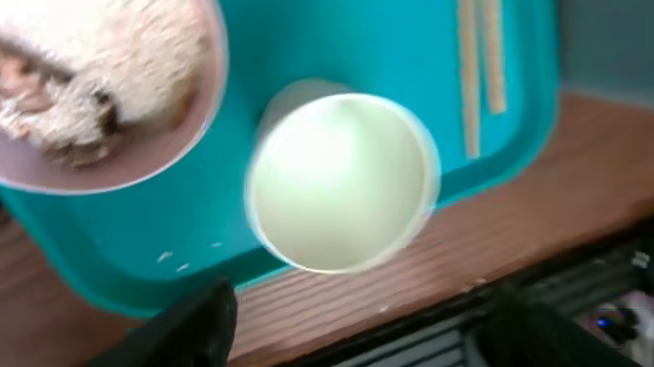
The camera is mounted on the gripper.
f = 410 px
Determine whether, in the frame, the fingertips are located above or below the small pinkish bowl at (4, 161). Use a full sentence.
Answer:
The fingertips appear below the small pinkish bowl at (4, 161) in the frame.
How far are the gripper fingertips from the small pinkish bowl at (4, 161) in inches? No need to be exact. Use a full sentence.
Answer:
Measured from the fingertips, the small pinkish bowl at (4, 161) is 6 inches away.
